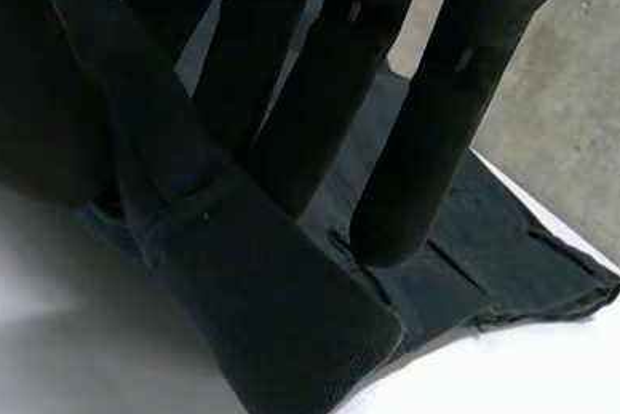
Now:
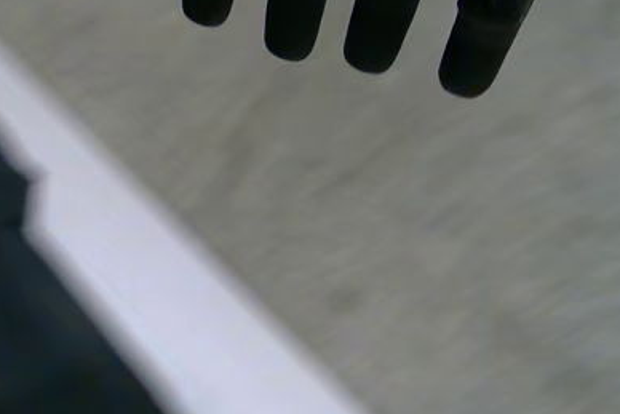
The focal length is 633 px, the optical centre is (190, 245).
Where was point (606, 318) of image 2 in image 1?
out of view
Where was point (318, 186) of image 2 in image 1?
out of view
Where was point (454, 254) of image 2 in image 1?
out of view
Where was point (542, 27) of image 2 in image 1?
out of view
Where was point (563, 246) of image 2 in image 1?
out of view
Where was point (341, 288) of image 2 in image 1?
out of view
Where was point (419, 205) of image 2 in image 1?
out of view
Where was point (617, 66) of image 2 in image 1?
out of view
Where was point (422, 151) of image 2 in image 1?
out of view
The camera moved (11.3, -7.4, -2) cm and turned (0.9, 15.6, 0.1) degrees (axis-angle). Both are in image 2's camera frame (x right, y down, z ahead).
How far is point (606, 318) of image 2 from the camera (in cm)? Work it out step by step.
In image 1: out of view, so can't triangulate
Estimated depth: about 51.9 cm
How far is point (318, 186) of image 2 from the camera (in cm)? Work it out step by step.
In image 1: out of view, so can't triangulate
Estimated depth: about 61.9 cm
